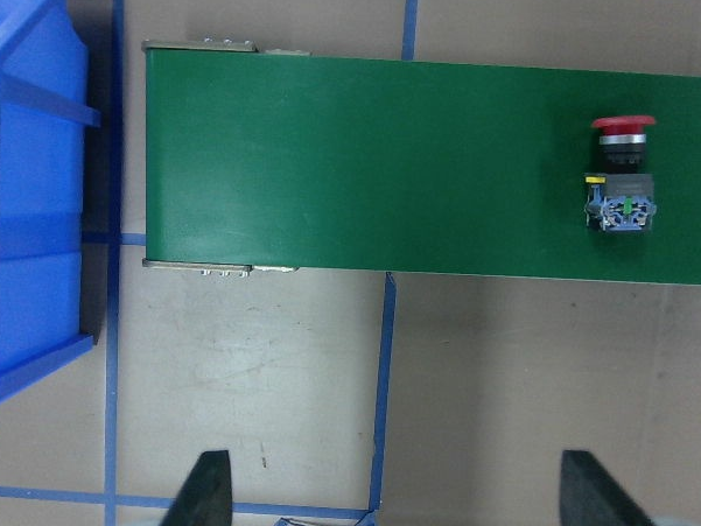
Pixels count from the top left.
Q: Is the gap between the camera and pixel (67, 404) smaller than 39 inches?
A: yes
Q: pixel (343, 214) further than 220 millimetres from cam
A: yes
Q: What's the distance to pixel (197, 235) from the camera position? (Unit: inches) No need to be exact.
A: 16 inches
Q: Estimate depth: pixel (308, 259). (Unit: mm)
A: 396 millimetres
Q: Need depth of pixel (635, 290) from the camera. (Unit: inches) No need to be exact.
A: 18 inches
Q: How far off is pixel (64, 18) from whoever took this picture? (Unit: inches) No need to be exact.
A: 16 inches
